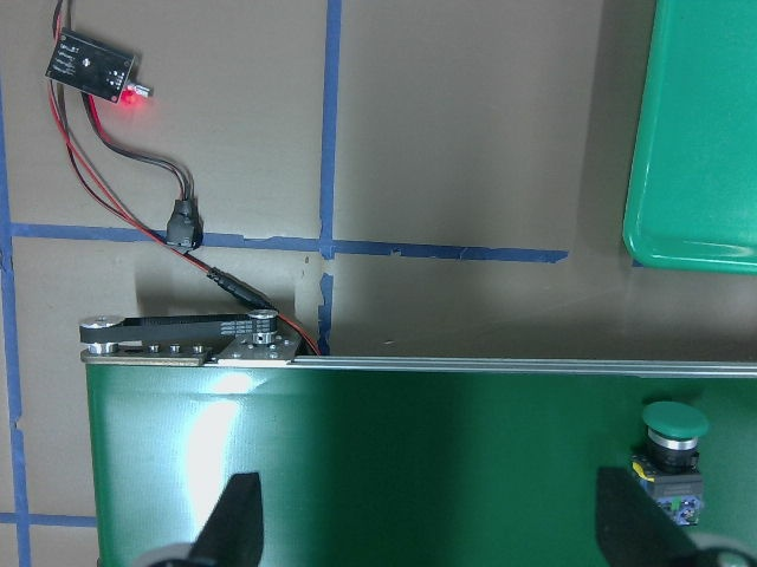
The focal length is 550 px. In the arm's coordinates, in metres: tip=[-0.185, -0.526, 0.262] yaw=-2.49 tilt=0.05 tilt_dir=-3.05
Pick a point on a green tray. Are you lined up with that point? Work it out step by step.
Green tray: at (692, 191)
Spot straight below the gripper: (386, 312)
Gap right in the picture ≈ 0.235 m
Gap up in the picture ≈ 0.087 m
Picture right, in the arm's axes = (cos(yaw), sin(yaw)) = (cos(-2.49), sin(-2.49)) = (-0.795, -0.606)
Picture up, in the arm's axes = (-sin(yaw), cos(yaw)) = (0.606, -0.795)
Move = gap right × picture right + gap up × picture up = 0.235 × (-0.795, -0.606) + 0.087 × (0.606, -0.795) = (-0.134, -0.212) m
New position = tip + move = (-0.185, -0.526) + (-0.134, -0.212) = (-0.319, -0.738) m
Length of the move = √((-0.134)² + (-0.212)²) = 0.251 m
Lined up (within 0.02 m)? 0.251 ≥ 0.02, so no
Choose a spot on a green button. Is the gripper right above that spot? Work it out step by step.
Green button: at (674, 419)
Spot straight below the gripper: (386, 312)
Gap right in the picture ≈ 0.185 m
Gap up in the picture ≈ -0.063 m
Picture right, in the arm's axes = (cos(yaw), sin(yaw)) = (cos(-2.49), sin(-2.49)) = (-0.795, -0.606)
Picture up, in the arm's axes = (-sin(yaw), cos(yaw)) = (0.606, -0.795)
Move = gap right × picture right + gap up × picture up = 0.185 × (-0.795, -0.606) + (-0.063) × (0.606, -0.795) = (-0.185, -0.062) m
New position = tip + move = (-0.185, -0.526) + (-0.185, -0.062) = (-0.370, -0.588) m
Length of the move = √((-0.185)² + (-0.062)²) = 0.195 m
Lined up (within 0.02 m)? 0.195 ≥ 0.02, so no
